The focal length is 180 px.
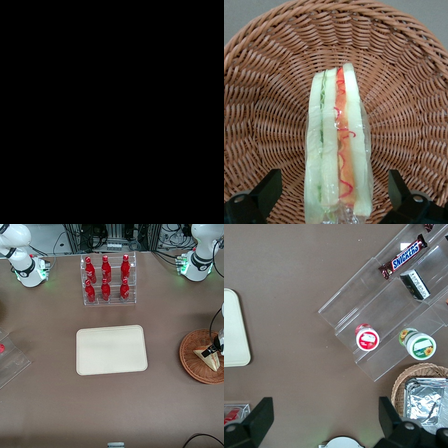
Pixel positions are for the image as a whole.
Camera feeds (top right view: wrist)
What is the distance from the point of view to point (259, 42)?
0.635ft

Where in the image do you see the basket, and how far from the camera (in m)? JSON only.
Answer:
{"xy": [418, 93], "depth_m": 0.214}

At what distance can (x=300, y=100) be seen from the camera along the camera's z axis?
234 millimetres

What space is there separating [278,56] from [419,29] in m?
0.155

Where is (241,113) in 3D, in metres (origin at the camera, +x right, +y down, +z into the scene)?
(-0.114, 0.002, 0.228)

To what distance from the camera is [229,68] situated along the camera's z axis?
195 millimetres

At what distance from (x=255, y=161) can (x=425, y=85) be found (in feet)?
0.767

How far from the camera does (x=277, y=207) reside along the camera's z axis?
0.787ft

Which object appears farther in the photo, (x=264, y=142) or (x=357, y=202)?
(x=264, y=142)

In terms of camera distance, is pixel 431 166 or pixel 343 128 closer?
pixel 343 128

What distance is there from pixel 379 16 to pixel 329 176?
150 mm

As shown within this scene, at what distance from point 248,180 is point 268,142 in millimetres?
51

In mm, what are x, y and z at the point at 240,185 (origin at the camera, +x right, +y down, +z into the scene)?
(-115, 89, 225)

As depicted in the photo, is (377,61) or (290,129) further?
(290,129)

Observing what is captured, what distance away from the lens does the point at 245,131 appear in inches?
9.35

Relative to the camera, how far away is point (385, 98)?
0.223 metres

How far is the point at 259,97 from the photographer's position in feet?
0.775

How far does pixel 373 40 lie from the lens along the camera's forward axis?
199 mm
